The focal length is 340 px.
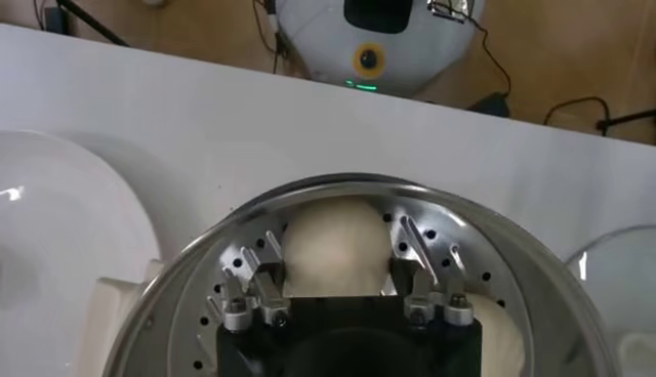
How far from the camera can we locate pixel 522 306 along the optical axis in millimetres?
250

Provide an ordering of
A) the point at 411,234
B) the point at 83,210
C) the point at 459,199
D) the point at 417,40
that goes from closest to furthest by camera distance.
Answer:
the point at 459,199 < the point at 411,234 < the point at 83,210 < the point at 417,40

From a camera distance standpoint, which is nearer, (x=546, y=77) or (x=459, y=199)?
(x=459, y=199)

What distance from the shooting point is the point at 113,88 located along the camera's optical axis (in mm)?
382

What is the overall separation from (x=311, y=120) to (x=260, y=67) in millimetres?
769

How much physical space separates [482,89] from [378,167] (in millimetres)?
944

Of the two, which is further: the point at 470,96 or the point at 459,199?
the point at 470,96

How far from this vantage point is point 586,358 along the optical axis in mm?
200

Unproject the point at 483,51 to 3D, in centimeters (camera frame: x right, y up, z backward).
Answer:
(51.9, 48.3, -113.5)

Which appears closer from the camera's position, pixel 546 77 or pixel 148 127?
pixel 148 127

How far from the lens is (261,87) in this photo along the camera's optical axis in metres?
0.387

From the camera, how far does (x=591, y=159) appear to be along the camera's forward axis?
15.67 inches

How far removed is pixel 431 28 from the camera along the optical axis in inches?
35.07

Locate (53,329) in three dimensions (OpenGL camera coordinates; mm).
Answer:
(-330, -161, -399)

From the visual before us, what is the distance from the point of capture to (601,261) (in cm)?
40.7

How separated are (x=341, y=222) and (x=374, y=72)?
751 millimetres

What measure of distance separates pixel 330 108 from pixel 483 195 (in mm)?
207

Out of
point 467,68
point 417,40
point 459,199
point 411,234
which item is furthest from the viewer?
point 467,68

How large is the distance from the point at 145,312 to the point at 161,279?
0.025m

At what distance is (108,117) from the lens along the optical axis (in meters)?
0.384

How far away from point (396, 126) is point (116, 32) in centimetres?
107.5

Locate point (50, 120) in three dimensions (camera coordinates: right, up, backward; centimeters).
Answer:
(-32.0, 8.5, -38.2)

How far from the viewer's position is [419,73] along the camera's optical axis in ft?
3.010
